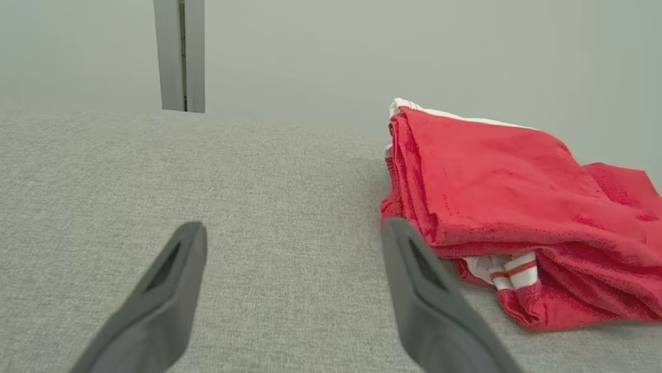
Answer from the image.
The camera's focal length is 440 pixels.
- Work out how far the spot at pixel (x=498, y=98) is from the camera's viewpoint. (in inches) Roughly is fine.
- 31 in from the camera.
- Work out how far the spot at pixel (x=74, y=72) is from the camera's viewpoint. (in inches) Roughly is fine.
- 28 in from the camera.
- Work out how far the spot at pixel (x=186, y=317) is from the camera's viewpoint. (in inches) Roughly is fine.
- 3 in from the camera.
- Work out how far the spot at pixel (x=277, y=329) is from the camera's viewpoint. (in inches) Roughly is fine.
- 9 in from the camera.
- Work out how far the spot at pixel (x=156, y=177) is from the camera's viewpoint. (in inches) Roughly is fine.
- 13 in from the camera.
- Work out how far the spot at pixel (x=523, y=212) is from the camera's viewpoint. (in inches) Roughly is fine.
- 10 in from the camera.
